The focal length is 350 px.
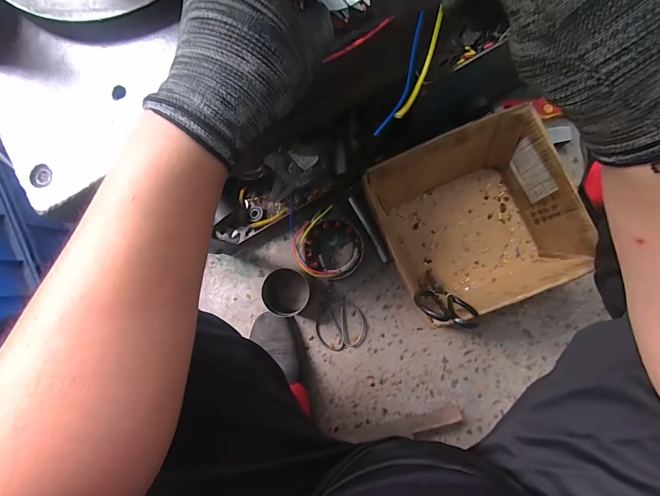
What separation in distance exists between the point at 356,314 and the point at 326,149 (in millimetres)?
331

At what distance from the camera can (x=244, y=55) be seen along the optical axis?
19.4cm

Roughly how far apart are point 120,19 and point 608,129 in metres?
0.373

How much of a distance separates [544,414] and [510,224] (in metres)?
0.421

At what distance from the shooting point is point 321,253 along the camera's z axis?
735 millimetres

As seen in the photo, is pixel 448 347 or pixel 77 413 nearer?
pixel 77 413

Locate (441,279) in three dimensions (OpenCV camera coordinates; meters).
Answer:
(0.223, 0.063, 0.708)

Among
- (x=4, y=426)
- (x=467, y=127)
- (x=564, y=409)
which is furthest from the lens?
(x=467, y=127)

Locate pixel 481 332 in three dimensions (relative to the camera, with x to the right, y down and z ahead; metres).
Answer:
(0.302, 0.169, 0.704)

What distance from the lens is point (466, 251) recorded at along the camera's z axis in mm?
704

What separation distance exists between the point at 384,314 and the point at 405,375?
0.127 meters

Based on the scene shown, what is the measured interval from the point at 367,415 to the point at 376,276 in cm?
27.7

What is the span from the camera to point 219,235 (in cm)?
73.5

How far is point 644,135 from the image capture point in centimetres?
15.6

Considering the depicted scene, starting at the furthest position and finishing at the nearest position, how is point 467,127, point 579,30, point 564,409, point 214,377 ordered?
1. point 467,127
2. point 564,409
3. point 214,377
4. point 579,30

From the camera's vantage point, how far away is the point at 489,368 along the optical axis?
695 millimetres

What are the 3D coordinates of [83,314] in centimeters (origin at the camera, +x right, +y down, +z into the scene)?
(-12.7, 3.4, 18.3)

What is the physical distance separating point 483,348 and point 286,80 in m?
0.663

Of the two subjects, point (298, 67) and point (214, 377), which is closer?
point (298, 67)

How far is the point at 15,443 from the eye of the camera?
167mm

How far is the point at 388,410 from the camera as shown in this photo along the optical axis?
70.5cm

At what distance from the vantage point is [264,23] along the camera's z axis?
0.630 ft

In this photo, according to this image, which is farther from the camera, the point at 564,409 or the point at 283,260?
the point at 283,260
